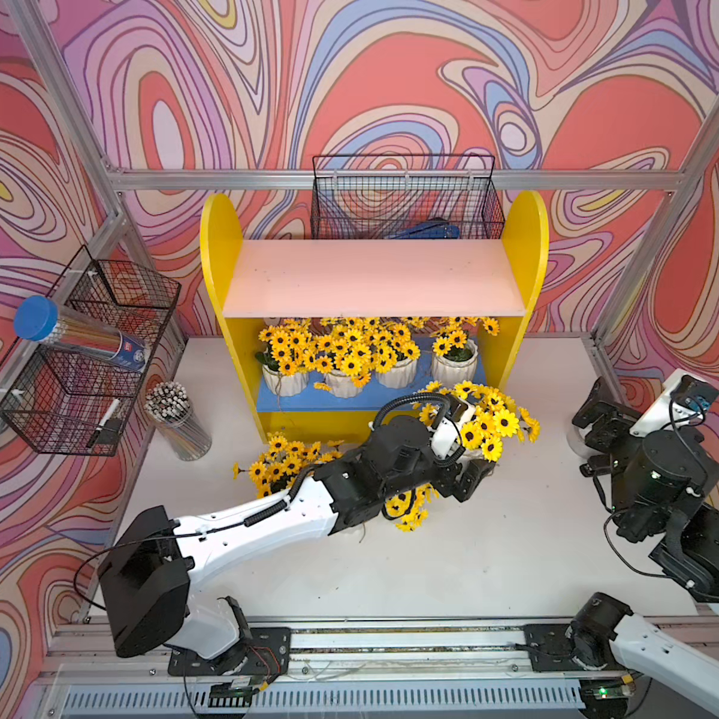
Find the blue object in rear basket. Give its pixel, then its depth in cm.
(437, 229), 90.4 cm
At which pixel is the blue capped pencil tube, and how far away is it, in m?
(38, 318), 0.634 m
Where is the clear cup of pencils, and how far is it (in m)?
(169, 405), 0.849 m
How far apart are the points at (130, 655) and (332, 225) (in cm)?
87.2
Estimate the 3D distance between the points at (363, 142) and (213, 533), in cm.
78.4
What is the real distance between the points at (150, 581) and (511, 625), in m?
0.642
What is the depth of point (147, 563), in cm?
46.4
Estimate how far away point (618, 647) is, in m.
0.620
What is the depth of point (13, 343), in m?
0.641
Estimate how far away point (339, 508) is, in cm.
53.0
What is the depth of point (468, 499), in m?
0.658
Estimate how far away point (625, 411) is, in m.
0.538
